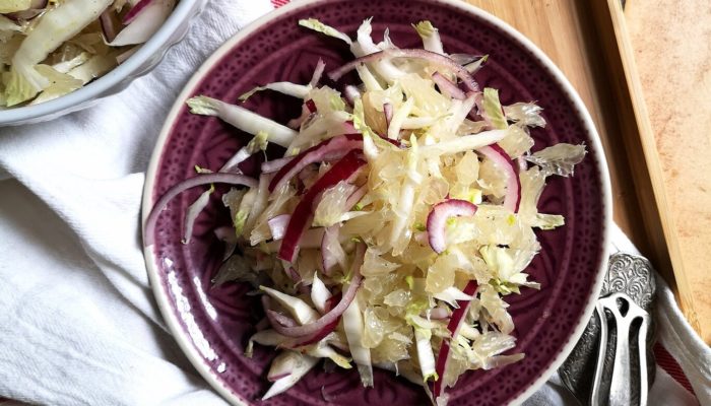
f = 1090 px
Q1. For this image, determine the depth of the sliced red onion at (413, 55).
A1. 47.6 cm

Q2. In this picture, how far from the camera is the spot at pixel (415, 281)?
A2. 46.5 cm

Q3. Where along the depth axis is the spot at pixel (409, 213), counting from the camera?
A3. 45.3 cm

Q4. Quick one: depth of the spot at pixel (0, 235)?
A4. 48.4 cm

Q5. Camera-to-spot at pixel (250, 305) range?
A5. 48.5 cm

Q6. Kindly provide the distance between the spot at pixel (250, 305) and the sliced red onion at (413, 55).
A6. 13.2 cm

